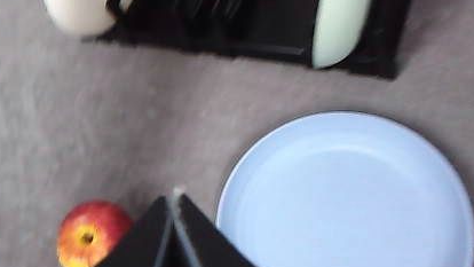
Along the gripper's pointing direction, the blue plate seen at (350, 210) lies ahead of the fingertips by 10.4 inches.
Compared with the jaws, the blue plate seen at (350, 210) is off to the right.
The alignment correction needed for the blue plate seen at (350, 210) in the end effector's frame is 5.9 inches right and 6.6 inches down.
